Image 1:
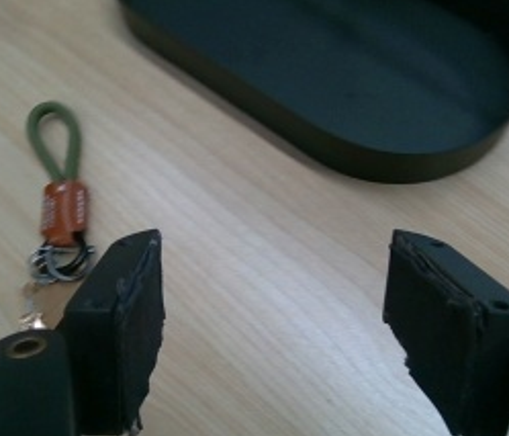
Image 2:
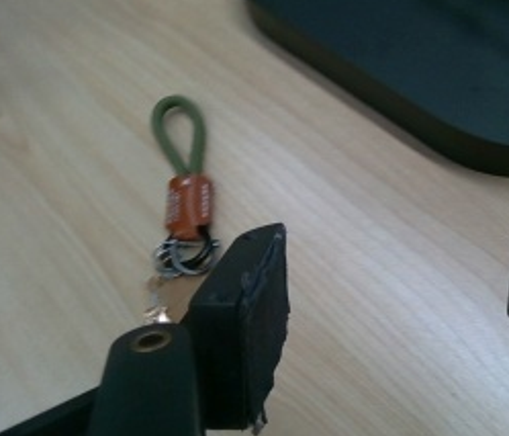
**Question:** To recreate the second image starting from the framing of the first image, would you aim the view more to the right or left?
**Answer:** left

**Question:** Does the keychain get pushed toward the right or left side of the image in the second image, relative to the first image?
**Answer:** right

